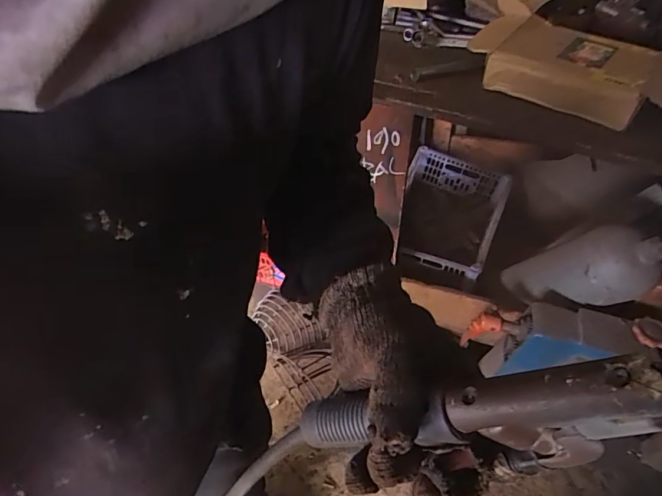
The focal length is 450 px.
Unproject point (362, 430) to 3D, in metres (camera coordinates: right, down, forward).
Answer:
(0.020, 0.115, 0.282)

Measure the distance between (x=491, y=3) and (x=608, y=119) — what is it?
1.651 ft

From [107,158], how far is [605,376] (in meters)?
0.219

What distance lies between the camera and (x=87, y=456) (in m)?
0.215

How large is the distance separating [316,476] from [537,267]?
0.736 metres

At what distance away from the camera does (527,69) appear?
2.669 ft

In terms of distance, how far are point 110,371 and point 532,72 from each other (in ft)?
2.773

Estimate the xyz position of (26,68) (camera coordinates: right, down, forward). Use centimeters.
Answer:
(-7.9, -4.6, 11.8)

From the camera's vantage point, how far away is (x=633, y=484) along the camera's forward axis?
1.146 m

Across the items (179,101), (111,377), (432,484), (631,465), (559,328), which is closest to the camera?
(179,101)

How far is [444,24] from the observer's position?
1084mm

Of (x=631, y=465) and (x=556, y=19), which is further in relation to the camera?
(x=631, y=465)

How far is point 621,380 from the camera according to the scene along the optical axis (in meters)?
0.181

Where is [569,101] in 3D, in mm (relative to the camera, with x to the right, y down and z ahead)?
(438, -270, 810)

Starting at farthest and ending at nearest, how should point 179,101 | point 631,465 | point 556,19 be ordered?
point 631,465, point 556,19, point 179,101

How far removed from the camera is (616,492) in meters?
1.135

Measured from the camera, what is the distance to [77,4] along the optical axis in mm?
118

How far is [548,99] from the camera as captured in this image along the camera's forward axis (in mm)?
829

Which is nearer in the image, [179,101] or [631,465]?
[179,101]

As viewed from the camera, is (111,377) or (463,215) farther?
(463,215)

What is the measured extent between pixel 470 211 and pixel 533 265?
0.405 metres

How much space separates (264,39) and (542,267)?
38.67 inches

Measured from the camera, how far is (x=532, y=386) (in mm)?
207
